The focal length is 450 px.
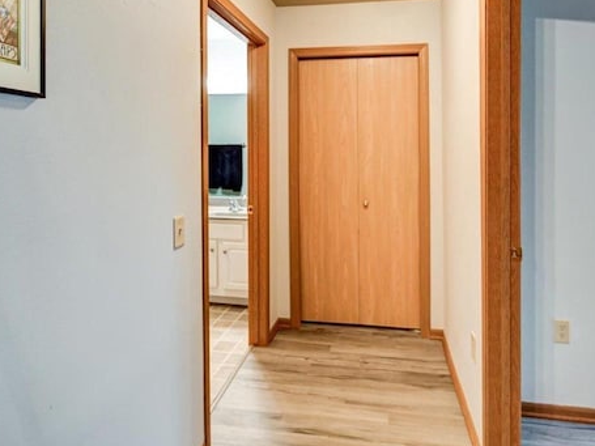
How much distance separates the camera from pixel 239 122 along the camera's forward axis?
4591mm

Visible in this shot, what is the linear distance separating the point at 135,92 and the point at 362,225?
2261mm

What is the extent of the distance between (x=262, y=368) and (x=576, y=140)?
2146mm

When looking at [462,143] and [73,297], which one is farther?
[462,143]

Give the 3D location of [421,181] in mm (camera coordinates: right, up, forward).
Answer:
(910, 305, 3213)

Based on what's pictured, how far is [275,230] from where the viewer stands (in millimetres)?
3390

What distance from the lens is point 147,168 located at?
1491 millimetres

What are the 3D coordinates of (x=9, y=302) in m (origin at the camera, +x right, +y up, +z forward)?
(-0.59, -0.16, 0.94)

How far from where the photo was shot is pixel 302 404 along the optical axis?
2349 mm

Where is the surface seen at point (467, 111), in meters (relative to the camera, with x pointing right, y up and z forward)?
(0.79, 0.52, 2.03)

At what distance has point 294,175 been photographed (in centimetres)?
340

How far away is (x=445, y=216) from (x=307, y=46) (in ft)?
5.27

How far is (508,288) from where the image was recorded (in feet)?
5.35

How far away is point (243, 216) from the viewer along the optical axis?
3.97 m

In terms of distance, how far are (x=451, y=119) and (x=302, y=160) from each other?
4.00 feet

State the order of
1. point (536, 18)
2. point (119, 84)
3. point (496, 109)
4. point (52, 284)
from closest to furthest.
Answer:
point (52, 284), point (119, 84), point (496, 109), point (536, 18)

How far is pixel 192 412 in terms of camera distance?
1.82 m

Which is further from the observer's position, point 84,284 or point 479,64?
point 479,64

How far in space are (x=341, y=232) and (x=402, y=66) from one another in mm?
1312

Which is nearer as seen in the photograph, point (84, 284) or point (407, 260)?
point (84, 284)

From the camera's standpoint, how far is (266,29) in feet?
10.1

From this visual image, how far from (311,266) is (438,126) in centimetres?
141

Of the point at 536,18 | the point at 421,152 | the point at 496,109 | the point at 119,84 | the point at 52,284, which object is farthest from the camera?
the point at 421,152
